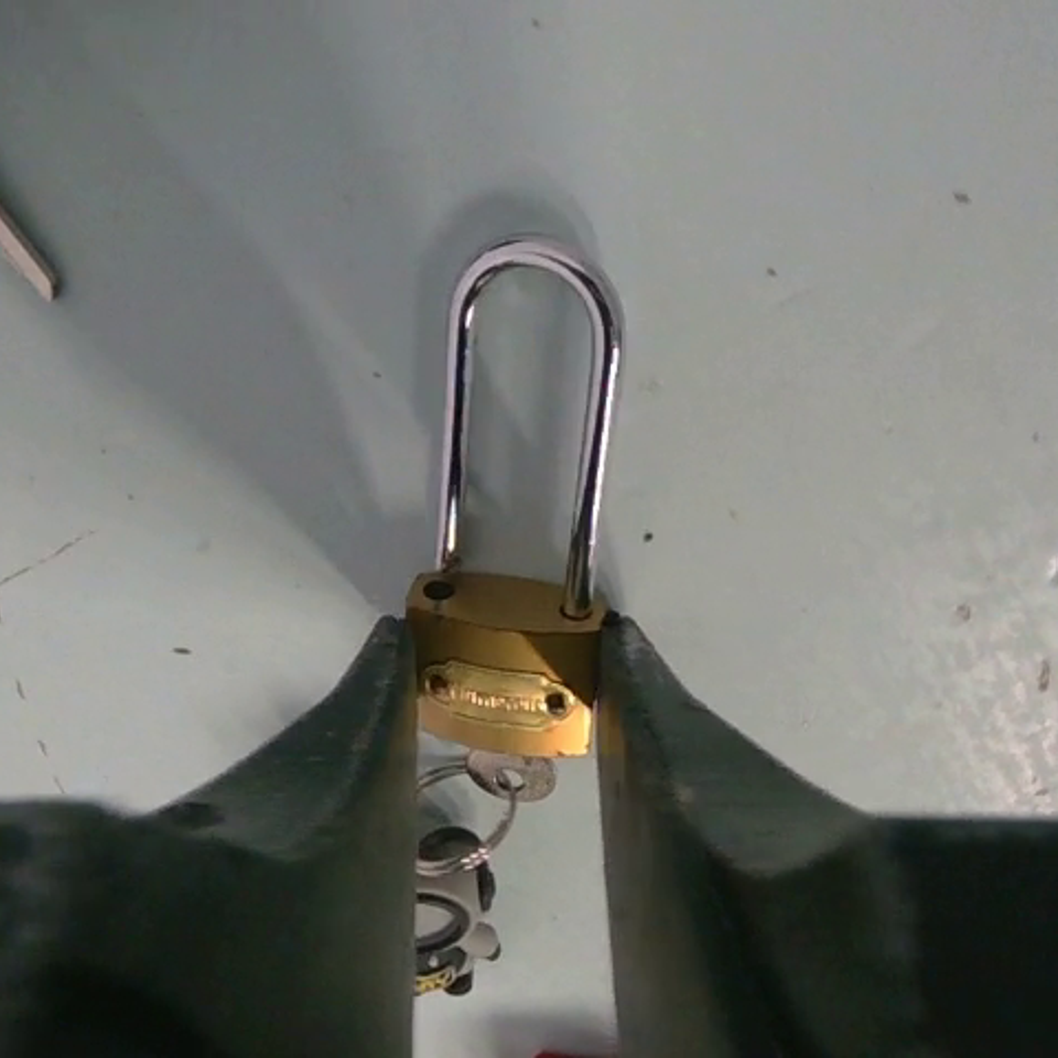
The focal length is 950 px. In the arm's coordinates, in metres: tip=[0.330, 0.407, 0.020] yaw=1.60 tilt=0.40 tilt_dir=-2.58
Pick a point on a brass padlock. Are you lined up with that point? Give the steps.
Brass padlock: pixel (503, 629)
Going straight down, the gripper lands at: (517, 641)
Error right in the picture ≈ 0.000 m
Error up in the picture ≈ 0.010 m
Picture right, in the arm's axes = (cos(yaw), sin(yaw)) = (cos(1.60), sin(1.60)) = (-0.029, 1.000)
Picture up, in the arm's axes = (-sin(yaw), cos(yaw)) = (-1.000, -0.029)
Move = error right × picture right + error up × picture up = 0.000 × (-0.029, 1.000) + 0.010 × (-1.000, -0.029) = (-0.010, 0.000) m
Target = tip + move = (0.330, 0.407) + (-0.010, 0.000) = (0.320, 0.407) m
Distance to move = √((-0.010)² + 0.000²) = 0.010 m
Lined up (within 0.02 m)? 0.010 < 0.02, so yes
